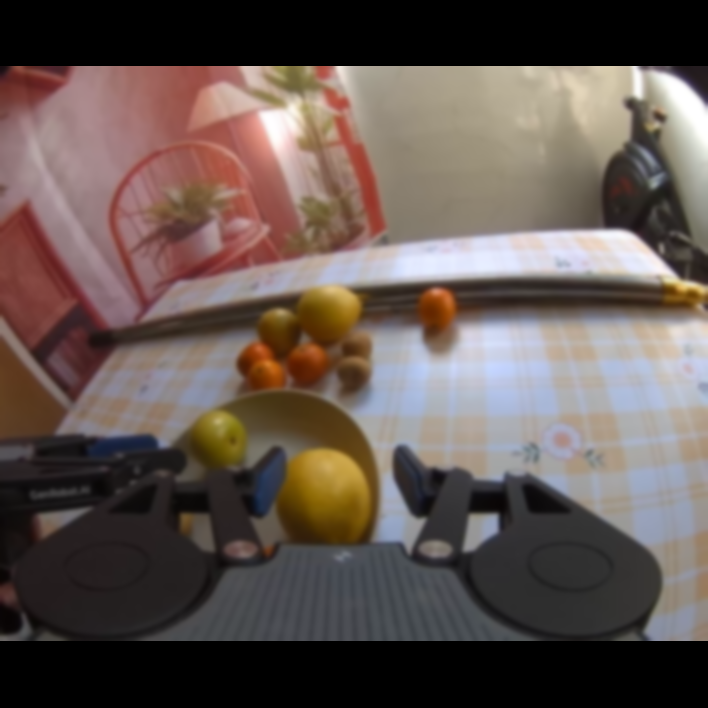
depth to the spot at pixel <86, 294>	59.2 cm
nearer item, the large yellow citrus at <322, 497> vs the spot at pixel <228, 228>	The large yellow citrus at <322, 497>
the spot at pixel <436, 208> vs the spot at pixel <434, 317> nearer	The spot at pixel <434, 317>
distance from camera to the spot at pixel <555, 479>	17.6 cm
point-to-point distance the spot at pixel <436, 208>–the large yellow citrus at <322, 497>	137.2 cm
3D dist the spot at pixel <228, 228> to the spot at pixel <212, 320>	51.3 cm
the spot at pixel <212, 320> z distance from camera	43.2 cm
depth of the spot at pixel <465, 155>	102.6 cm
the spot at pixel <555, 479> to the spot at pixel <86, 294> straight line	89.1 cm
